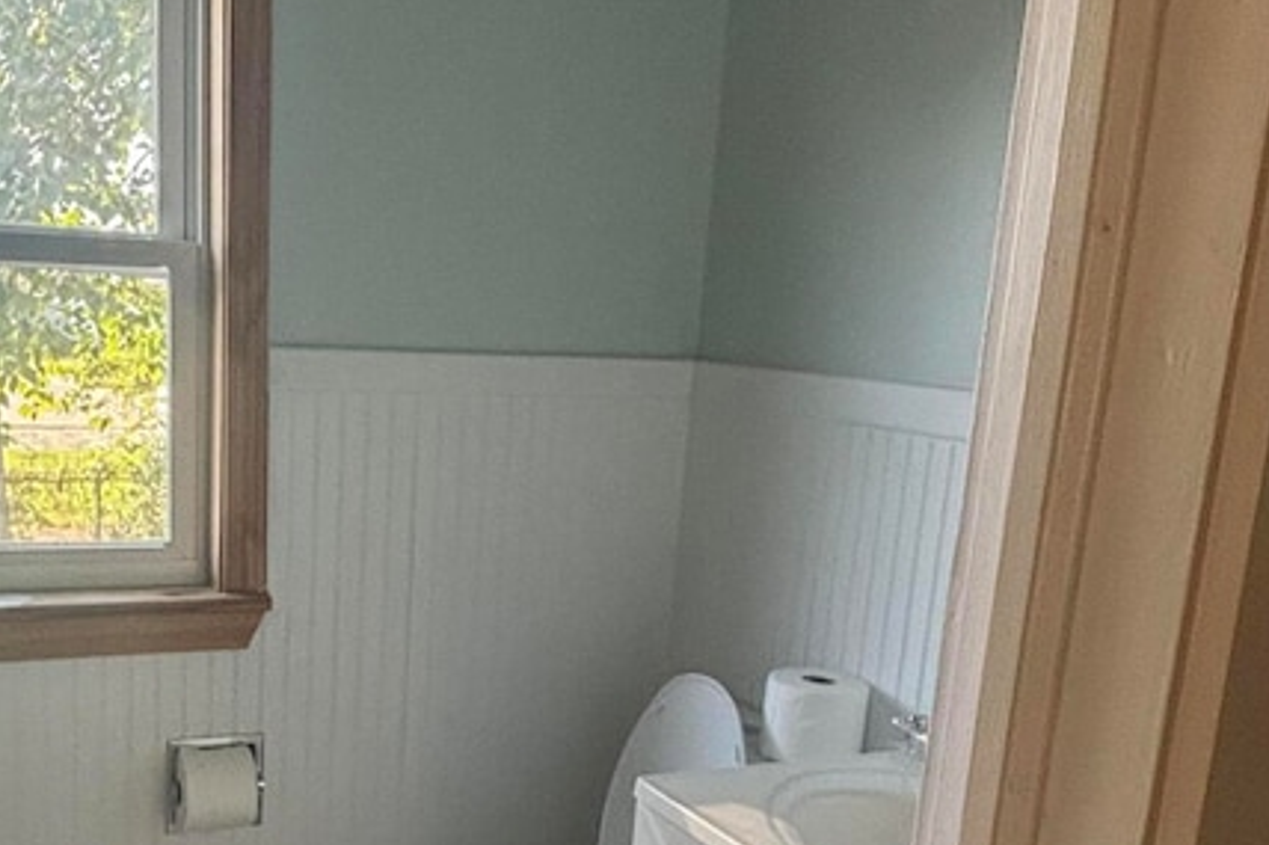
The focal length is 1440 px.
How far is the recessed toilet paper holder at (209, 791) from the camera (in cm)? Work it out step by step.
Endpoints: (166, 785), (265, 785)
Actual size ≈ 16.0 cm
Apparent size = 265 − 166 = 99 px
Distance from the camera = focal length × actual size / apparent size = 1440 × 16.0 / 99 = 232.7 cm
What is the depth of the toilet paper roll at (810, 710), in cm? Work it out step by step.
Endpoints: (761, 715), (869, 715)
Actual size ≈ 15.6 cm
Apparent size = 869 − 761 = 108 px
Distance from the camera = focal length × actual size / apparent size = 1440 × 15.6 / 108 = 208.0 cm
